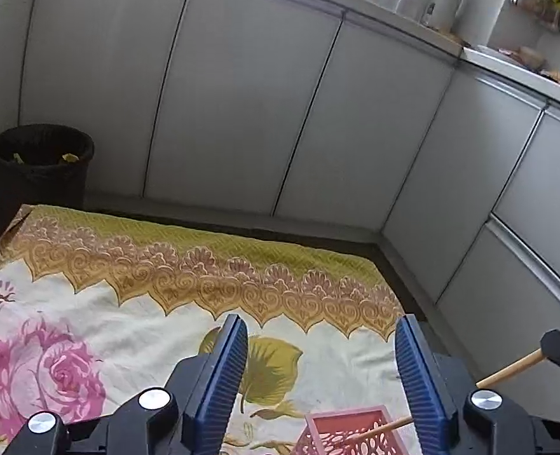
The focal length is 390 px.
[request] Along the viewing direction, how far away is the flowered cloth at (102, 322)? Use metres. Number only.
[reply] 0.412
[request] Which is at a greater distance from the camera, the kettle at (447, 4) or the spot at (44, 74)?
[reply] kettle at (447, 4)
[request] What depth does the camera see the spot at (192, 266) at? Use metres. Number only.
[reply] 0.536
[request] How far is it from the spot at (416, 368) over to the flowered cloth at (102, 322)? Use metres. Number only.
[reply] 0.406
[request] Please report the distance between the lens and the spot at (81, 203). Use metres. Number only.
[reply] 0.854
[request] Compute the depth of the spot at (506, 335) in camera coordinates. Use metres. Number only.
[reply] 0.792
